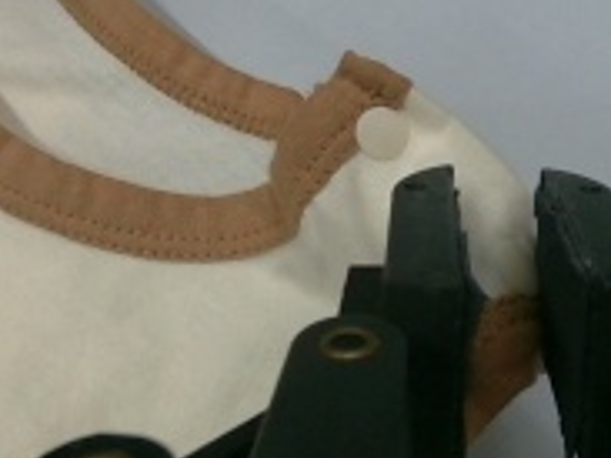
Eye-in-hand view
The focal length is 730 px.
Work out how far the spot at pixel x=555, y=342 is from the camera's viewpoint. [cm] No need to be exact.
8
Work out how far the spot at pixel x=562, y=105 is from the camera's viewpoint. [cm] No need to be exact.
15
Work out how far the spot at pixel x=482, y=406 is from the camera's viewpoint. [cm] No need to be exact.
9
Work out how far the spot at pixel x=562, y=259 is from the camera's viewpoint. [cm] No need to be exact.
8
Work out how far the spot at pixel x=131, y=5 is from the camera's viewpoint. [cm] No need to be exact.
18
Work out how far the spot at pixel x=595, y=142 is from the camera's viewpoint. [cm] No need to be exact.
15
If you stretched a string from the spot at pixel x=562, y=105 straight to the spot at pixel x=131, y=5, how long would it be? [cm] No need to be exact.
10
